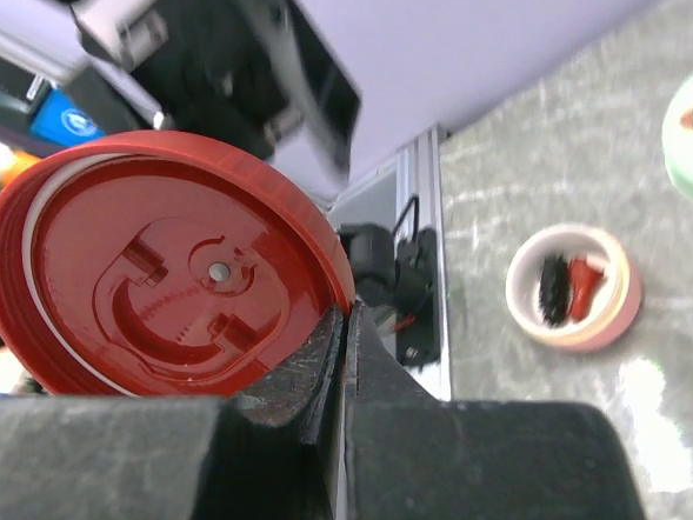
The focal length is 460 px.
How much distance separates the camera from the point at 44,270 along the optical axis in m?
0.155

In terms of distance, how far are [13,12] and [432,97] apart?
1.903ft

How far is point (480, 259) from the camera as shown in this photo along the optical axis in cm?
58.3

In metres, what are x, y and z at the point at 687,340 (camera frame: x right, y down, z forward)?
(0.286, 0.068, 0.373)

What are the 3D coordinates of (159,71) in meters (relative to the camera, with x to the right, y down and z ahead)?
(-0.101, -0.103, 0.253)

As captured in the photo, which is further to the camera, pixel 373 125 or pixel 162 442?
pixel 373 125

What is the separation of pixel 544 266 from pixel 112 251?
423mm

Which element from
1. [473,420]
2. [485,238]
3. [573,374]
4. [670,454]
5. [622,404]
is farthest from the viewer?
[485,238]

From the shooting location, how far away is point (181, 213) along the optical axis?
14.3cm

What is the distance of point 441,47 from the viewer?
63.5cm

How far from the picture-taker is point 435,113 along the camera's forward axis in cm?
73.9

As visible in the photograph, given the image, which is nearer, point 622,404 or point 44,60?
point 622,404

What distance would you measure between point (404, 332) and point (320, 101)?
43.8 centimetres

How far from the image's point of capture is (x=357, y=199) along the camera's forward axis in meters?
0.863

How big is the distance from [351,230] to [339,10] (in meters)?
0.295

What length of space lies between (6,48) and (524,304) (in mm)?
748

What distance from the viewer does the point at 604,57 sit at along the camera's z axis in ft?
1.797

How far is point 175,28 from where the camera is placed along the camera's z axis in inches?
9.41

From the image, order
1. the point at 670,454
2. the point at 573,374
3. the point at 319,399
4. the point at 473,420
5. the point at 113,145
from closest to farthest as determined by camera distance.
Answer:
the point at 473,420
the point at 319,399
the point at 113,145
the point at 670,454
the point at 573,374

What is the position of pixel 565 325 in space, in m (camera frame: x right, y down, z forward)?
(0.212, 0.063, 0.438)

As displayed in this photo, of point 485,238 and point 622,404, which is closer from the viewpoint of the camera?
point 622,404

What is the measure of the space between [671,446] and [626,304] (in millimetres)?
117

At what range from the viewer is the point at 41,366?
0.533 feet
